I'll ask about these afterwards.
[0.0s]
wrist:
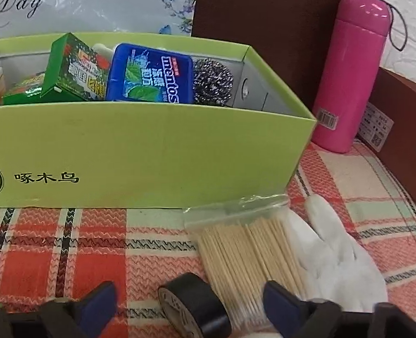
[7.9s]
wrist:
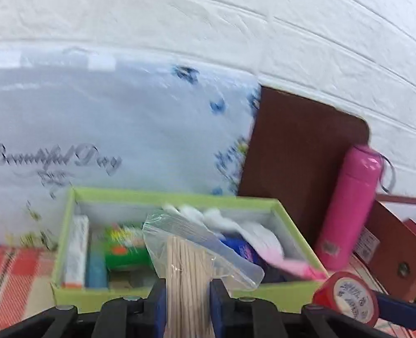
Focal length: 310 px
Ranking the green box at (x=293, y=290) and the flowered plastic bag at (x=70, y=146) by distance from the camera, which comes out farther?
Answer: the flowered plastic bag
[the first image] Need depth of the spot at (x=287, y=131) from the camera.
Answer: 20 centimeters
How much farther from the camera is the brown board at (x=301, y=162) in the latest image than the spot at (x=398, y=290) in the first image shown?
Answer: 21 centimeters
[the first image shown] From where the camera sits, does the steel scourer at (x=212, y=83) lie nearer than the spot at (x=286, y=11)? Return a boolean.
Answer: true
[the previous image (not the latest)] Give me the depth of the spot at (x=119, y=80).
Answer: 17 centimeters
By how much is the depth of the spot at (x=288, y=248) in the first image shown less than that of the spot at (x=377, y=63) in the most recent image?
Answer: 22 centimeters
